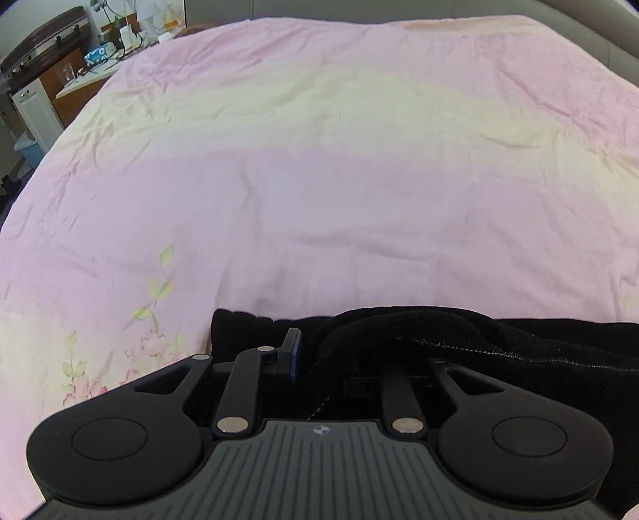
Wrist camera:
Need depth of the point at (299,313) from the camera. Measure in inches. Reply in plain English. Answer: Along the camera's viewing axis, the point at (299,313) is 9.5 inches out.
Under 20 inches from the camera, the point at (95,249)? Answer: Yes
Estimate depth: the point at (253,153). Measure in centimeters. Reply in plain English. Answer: The camera is separated from the point at (253,153) by 33.6 centimeters.
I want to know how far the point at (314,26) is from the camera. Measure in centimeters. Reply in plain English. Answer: The point at (314,26) has a depth from the camera of 52.1 centimeters.
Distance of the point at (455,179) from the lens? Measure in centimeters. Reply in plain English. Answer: Relative to the camera, the point at (455,179) sits at a depth of 31.8 centimeters.
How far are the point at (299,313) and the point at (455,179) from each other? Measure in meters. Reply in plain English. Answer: The Euclidean distance from the point at (299,313) to the point at (455,179) measures 0.239 meters.
